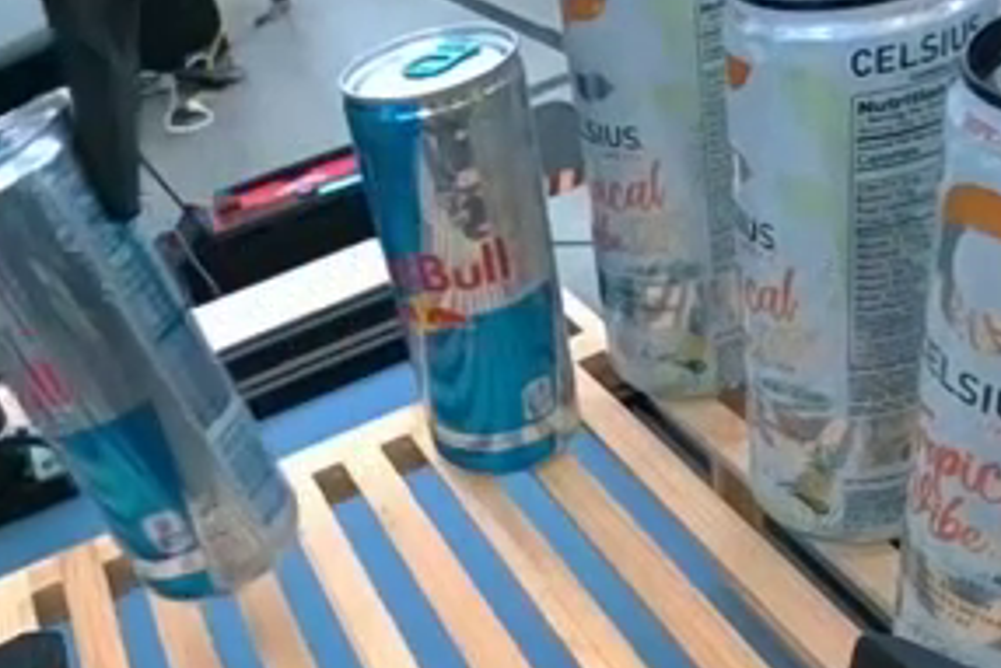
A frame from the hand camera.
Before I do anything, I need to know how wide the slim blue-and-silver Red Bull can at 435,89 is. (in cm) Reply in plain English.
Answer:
My estimate is 4.8 centimeters.
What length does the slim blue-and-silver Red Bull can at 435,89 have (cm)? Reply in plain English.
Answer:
About 13.9 centimeters.
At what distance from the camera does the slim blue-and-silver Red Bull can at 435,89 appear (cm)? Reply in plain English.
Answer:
30.6 centimeters, roughly.
